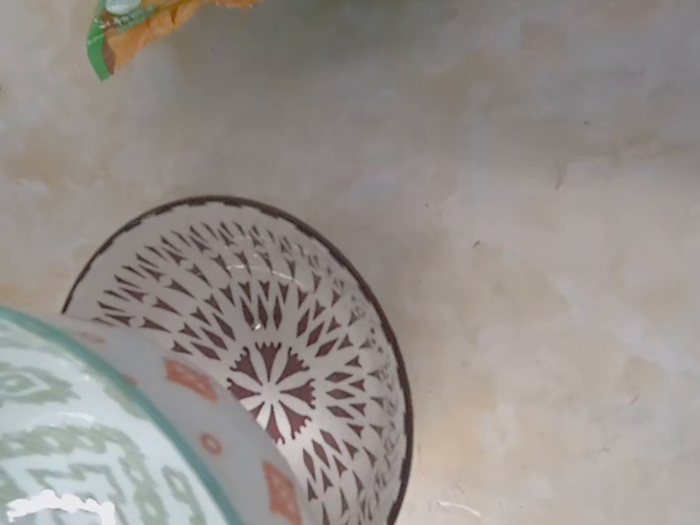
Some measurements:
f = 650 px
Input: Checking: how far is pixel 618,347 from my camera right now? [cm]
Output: Roughly 20.3 cm from the viewpoint.
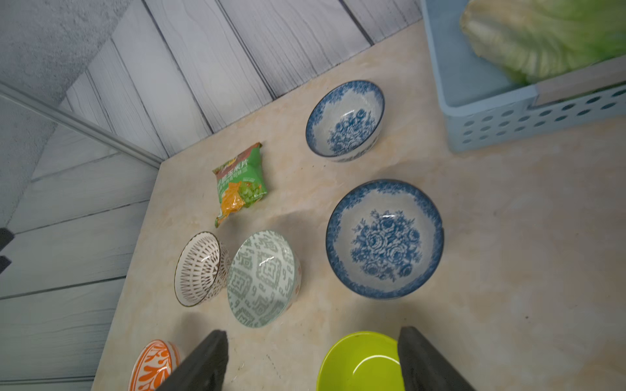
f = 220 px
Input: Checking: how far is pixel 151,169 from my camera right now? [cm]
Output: Roughly 72.7 cm from the viewpoint.
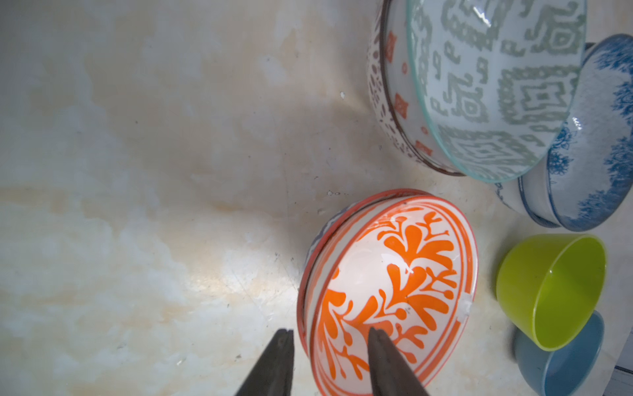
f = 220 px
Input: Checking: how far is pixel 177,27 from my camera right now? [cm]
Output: Roughly 11.6 cm from the viewpoint.
